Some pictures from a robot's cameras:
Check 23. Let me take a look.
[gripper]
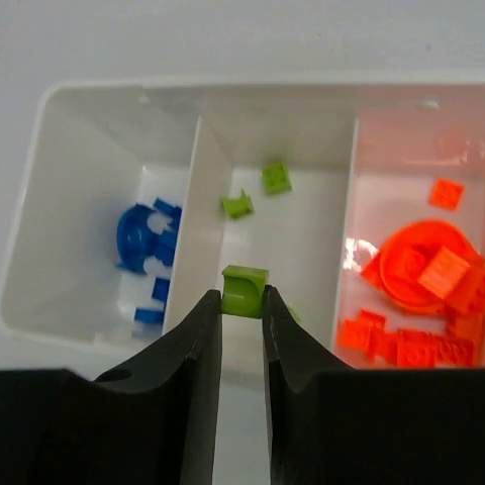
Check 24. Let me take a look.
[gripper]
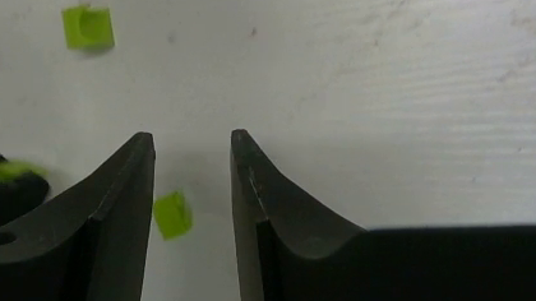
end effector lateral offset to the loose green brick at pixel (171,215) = 9 millimeters to the left
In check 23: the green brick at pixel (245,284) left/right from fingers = 1 millimeter to the right
